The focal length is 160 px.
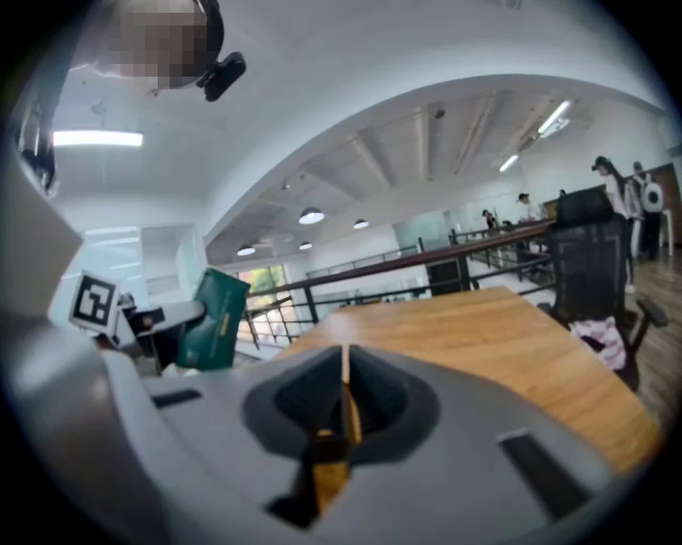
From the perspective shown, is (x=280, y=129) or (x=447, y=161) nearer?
(x=280, y=129)

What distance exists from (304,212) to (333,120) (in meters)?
2.303

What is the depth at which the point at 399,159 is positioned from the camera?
4.140 metres

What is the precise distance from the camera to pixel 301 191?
4.706 metres

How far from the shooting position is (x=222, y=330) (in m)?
0.192

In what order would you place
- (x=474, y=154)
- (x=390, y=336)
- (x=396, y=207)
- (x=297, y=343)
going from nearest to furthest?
(x=390, y=336)
(x=297, y=343)
(x=474, y=154)
(x=396, y=207)

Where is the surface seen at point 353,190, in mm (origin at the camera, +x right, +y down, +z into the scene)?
(318, -2926, 5570)

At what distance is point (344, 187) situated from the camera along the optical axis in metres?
5.220

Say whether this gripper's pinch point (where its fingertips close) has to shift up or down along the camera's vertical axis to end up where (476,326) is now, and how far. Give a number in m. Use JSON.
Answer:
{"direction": "down", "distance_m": 0.139}

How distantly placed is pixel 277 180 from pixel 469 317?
198.0 centimetres

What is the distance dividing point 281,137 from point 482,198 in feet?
22.291

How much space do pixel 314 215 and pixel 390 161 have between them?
3.058m

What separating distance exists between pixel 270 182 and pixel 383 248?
543.0cm

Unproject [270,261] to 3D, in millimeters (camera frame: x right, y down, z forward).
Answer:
(-3149, -329, 6424)

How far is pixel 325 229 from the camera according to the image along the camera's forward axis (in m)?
7.386

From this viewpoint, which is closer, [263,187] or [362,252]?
[263,187]

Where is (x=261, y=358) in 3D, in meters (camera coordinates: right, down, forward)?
(-1.162, 1.251, 1.935)

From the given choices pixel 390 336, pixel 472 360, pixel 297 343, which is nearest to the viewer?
pixel 472 360

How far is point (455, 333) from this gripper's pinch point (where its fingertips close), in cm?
52.2

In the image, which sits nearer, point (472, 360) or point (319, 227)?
point (472, 360)

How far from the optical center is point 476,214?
189.57 inches

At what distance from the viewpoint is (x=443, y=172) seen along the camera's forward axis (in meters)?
5.010

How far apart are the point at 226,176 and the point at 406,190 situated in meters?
6.018

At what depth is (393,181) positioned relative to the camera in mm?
5559

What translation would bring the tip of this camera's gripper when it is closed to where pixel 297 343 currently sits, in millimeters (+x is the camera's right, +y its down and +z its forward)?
(-208, 288, 577)

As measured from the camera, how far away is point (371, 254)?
6664mm

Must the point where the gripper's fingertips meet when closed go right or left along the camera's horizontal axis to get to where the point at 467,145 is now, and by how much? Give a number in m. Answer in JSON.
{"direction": "right", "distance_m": 3.342}
